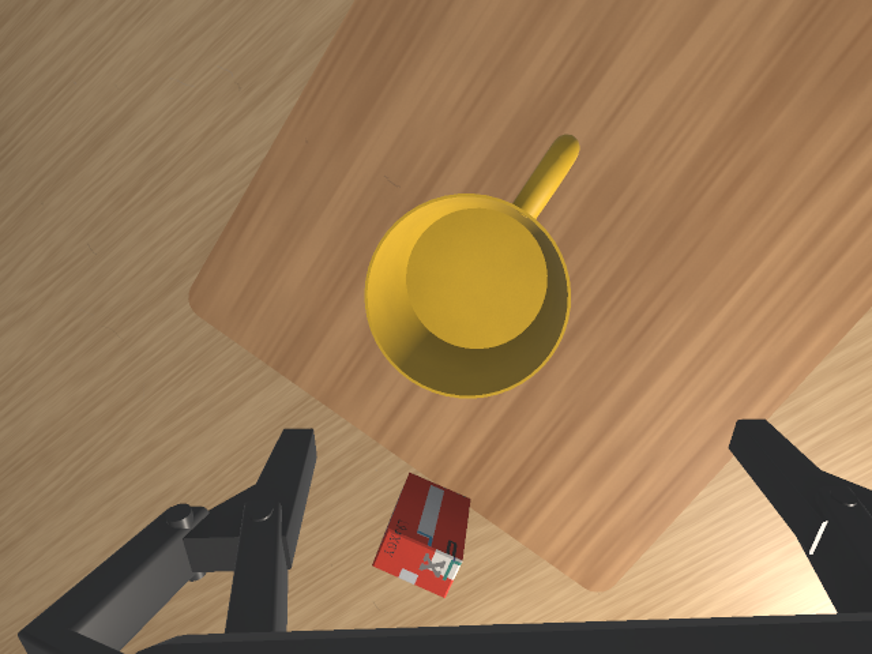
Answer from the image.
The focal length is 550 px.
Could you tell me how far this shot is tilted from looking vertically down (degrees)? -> approx. 13°
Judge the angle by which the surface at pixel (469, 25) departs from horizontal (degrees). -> approx. 0°
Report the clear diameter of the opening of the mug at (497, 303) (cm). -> approx. 6.9 cm
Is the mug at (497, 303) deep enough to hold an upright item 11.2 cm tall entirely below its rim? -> no
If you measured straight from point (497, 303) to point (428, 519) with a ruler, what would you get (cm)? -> approx. 10.1 cm
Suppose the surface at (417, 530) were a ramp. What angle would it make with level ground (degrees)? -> approx. 90°
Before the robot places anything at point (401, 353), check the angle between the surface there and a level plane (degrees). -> approx. 90°
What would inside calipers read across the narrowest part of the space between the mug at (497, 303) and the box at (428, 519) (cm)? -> approx. 6.7 cm
